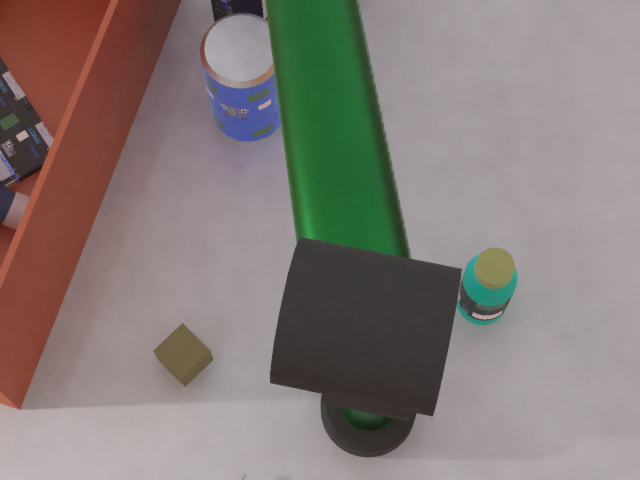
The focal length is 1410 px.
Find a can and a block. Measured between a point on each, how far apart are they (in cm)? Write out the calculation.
Can: at (241, 77), depth ≈ 111.2 cm
Block: at (183, 355), depth ≈ 113.5 cm
Offset across the image ≈ 22.7 cm
Depth offset = 113.5 - 111.2 = 2.3 cm
Straight-line distance = √(offset across the image² + depth offset²) = √(22.7² + 2.3²) = 22.8 cm
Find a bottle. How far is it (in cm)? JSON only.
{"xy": [487, 286], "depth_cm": 109.0}
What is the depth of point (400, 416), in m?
1.000
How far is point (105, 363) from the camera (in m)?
1.167
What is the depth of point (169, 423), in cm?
115.1
